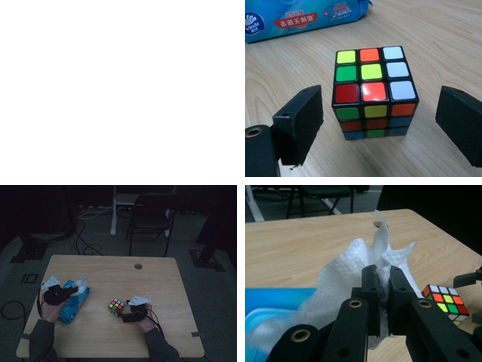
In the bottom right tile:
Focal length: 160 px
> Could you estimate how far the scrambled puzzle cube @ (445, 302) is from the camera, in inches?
9.8 in.
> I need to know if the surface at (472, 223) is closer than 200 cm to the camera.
Yes.
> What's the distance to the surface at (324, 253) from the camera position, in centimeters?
35.3 cm.
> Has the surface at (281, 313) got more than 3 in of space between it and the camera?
Yes.
